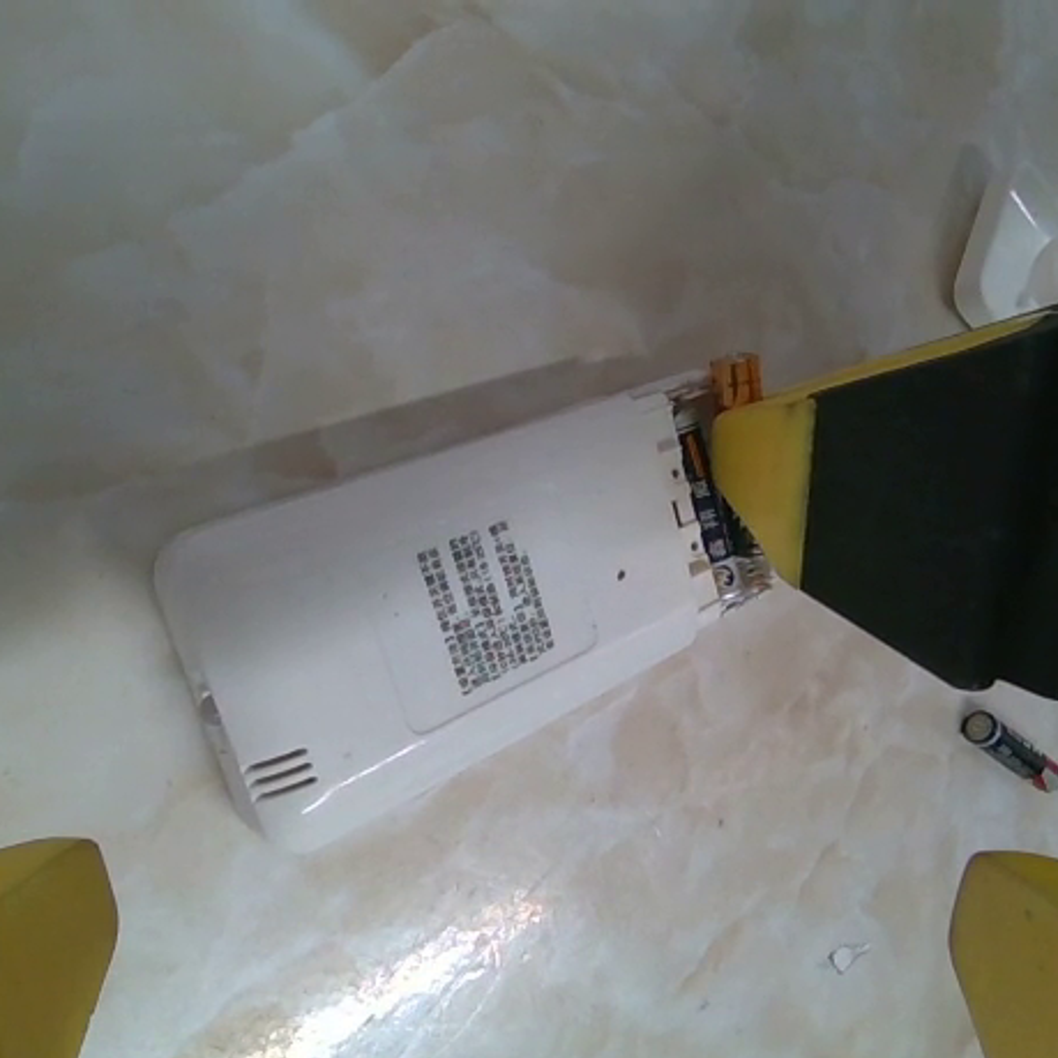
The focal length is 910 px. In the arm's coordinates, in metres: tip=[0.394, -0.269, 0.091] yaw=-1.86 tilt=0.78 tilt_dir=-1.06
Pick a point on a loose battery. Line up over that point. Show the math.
Loose battery: at (1008, 743)
Spot straight below the gripper: (322, 802)
Offset right in the image ≈ 0.212 m
Offset up in the image ≈ -0.006 m (measured in the arm's xy plane; from this camera angle, the point appears above the landing spot)
Image right, in the arm's axes = (cos(yaw), sin(yaw)) = (cos(-1.86), sin(-1.86)) = (-0.285, -0.958)
Image up, in the arm's axes = (-sin(yaw), cos(yaw)) = (0.958, -0.285)
Move = offset right × image right + offset up × image up = 0.212 × (-0.285, -0.958) + (-0.006) × (0.958, -0.285) = (-0.066, -0.201) m
New position = tip + move = (0.394, -0.269) + (-0.066, -0.201) = (0.328, -0.470) m
Length of the move = √((-0.066)² + (-0.201)²) = 0.212 m
Already lined up (within 0.02 m)? 0.212 ≥ 0.02, so no
